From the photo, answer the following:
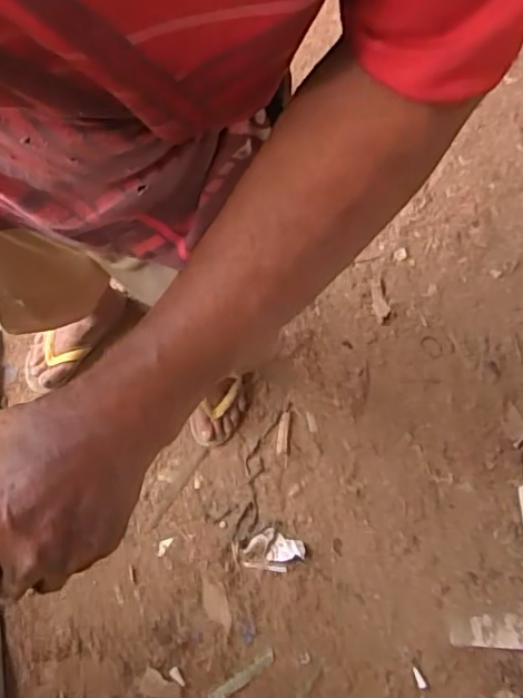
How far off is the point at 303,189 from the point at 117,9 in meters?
0.112

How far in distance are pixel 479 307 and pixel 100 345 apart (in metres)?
0.782

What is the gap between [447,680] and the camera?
1.174m

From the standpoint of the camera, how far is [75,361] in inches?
45.98

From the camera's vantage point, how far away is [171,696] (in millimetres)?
1077

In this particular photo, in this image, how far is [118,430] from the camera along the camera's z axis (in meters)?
0.316

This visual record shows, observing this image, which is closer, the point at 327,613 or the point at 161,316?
the point at 161,316

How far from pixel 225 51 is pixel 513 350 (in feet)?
3.879

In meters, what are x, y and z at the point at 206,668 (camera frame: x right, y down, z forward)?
(-0.101, 0.569, 1.104)

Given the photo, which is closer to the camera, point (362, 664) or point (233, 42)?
point (233, 42)

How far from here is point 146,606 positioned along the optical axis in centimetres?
110.1

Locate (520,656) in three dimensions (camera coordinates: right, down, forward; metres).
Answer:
(0.469, 0.565, 1.205)

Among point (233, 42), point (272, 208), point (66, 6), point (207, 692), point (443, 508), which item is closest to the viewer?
point (66, 6)

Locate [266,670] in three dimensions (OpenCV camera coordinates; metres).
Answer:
(0.005, 0.575, 1.122)

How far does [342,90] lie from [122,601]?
102.4 cm

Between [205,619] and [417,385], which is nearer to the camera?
[205,619]

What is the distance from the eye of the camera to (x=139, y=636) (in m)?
1.084

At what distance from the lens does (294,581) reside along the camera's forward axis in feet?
3.830

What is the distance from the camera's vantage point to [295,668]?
113.3 centimetres

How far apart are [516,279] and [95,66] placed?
1.251 metres

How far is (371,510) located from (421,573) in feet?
0.473

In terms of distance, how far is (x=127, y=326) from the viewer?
125.1 cm

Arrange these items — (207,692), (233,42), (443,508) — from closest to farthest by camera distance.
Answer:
(233,42) < (207,692) < (443,508)
